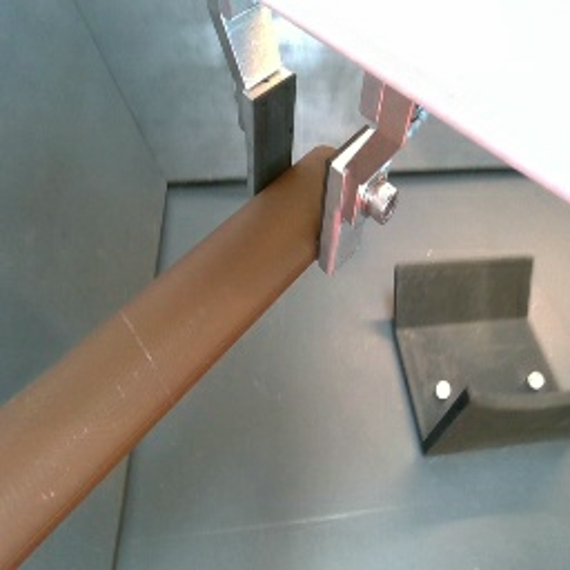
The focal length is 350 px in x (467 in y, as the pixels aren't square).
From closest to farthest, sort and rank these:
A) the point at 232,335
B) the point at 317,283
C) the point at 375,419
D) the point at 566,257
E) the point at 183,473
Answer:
the point at 232,335
the point at 183,473
the point at 375,419
the point at 317,283
the point at 566,257

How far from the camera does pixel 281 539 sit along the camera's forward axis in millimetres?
224

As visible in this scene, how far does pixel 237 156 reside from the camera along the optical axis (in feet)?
1.208

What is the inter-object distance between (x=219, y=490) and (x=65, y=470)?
0.495ft

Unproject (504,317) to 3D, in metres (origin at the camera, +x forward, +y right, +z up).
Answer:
(0.296, 0.194, -0.019)

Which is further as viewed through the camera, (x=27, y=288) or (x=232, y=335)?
(x=27, y=288)

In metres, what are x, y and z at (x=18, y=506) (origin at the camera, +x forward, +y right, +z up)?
(0.094, -0.070, -0.045)

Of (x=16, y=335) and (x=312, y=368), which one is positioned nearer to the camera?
(x=16, y=335)

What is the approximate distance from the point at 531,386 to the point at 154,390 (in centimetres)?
28.2

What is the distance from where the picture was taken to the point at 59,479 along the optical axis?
10.1cm

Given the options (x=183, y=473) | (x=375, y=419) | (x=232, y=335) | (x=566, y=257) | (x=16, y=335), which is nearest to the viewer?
(x=232, y=335)

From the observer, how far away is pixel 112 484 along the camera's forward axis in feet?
0.735

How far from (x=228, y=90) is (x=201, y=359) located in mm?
295

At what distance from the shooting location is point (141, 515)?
228 mm

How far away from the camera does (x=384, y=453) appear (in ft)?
0.821

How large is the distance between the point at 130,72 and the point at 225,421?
28.1cm

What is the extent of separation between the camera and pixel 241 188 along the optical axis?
37.8 centimetres

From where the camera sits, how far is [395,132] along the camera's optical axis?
4.55 inches

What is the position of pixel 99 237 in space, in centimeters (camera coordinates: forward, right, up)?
(27.6, -14.3, 3.0)

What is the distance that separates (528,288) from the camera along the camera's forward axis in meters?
0.293

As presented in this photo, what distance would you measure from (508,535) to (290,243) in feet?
0.712

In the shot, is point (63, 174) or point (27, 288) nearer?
point (27, 288)
